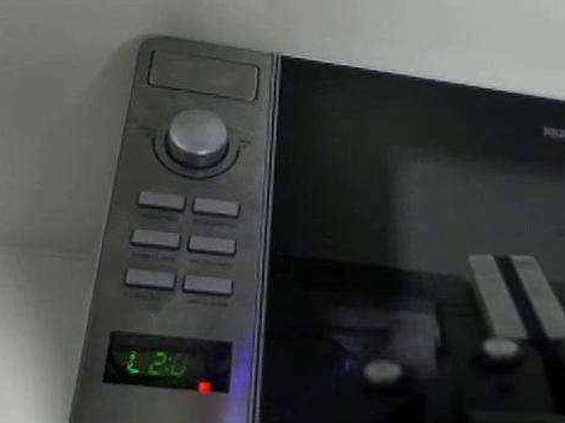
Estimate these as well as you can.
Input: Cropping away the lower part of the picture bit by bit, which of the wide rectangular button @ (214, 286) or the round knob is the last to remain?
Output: The round knob.
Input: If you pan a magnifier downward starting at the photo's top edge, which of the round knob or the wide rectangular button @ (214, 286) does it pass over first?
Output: The round knob.
